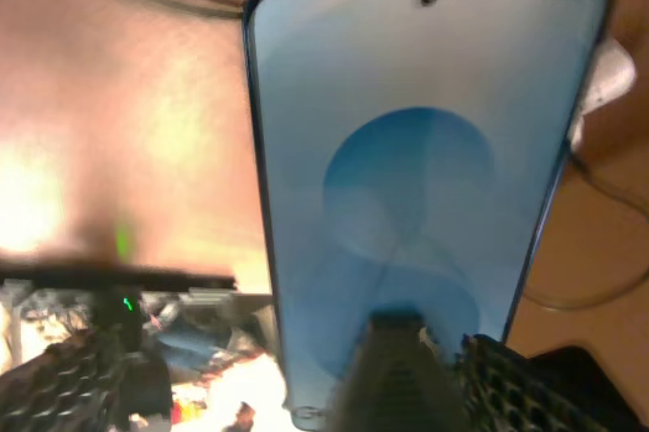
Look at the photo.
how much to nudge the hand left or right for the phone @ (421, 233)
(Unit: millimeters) 35 mm to the right
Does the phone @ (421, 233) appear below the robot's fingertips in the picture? no
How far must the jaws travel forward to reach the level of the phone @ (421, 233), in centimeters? 2.6 cm
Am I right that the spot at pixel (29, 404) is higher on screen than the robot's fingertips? no
